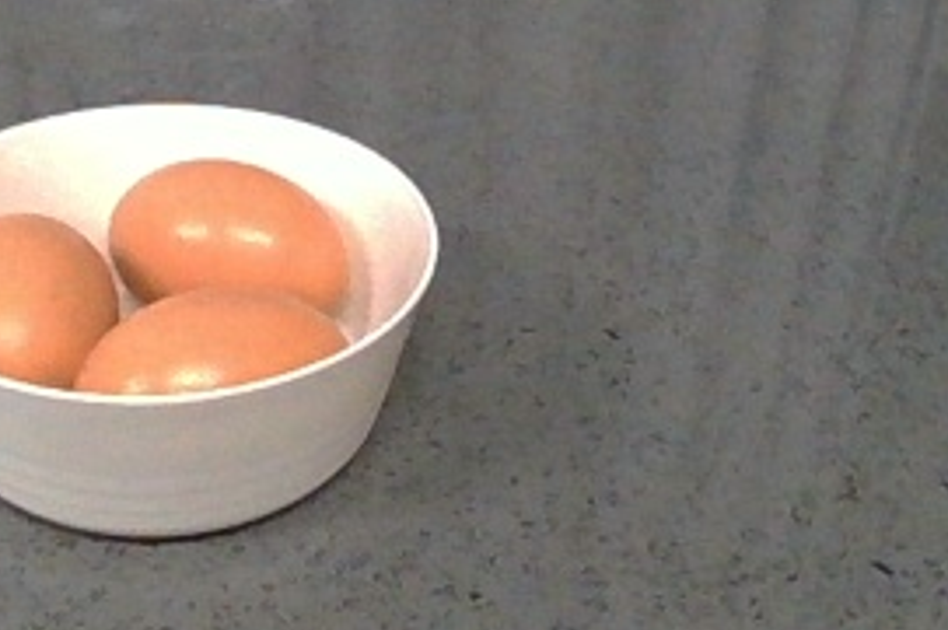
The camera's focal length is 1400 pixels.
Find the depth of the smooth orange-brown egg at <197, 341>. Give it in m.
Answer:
0.266 m
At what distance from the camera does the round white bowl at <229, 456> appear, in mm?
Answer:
259 mm
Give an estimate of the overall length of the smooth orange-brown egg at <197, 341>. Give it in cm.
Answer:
4.8 cm
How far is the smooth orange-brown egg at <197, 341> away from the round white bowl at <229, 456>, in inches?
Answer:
0.9 in
